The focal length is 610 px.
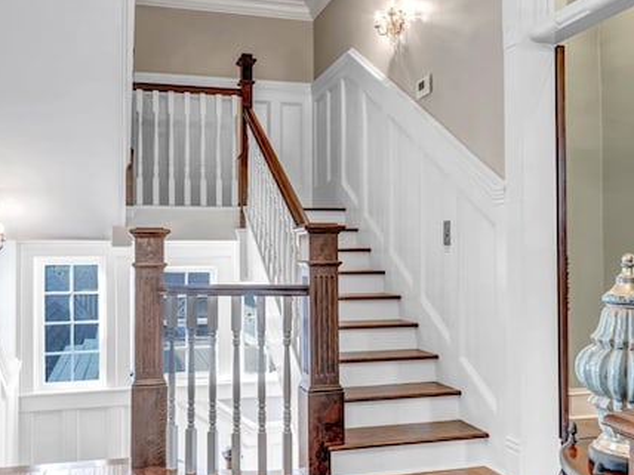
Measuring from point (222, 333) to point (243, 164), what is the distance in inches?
56.0

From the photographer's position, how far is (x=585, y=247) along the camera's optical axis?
4085 millimetres

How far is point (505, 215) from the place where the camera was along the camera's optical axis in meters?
2.89

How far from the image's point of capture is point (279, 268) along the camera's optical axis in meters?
3.70

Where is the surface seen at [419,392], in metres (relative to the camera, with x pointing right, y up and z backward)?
(0.53, -0.80, -3.14)

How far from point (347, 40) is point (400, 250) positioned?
2.06 metres

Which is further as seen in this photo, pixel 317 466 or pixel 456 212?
pixel 456 212

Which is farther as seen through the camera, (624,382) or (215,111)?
(215,111)

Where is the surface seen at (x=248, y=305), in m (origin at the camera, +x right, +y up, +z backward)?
(-0.55, -0.55, -4.82)

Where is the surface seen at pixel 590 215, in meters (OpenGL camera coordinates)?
(1.77, 0.14, -4.10)

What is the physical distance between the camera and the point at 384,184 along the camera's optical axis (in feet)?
13.9

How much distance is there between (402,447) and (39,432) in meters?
2.95

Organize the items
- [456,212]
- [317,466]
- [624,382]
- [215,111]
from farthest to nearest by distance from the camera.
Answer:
1. [215,111]
2. [456,212]
3. [317,466]
4. [624,382]

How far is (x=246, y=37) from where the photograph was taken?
5776 millimetres

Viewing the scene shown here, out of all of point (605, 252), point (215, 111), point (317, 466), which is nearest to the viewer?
point (317, 466)

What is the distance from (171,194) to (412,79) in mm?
2124

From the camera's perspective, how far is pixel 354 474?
273 centimetres

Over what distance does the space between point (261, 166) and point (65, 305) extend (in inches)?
74.4

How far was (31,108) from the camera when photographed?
359cm

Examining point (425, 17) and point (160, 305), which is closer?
point (160, 305)

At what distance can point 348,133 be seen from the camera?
496 cm

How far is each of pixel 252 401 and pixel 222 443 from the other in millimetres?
396

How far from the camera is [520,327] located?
281 cm
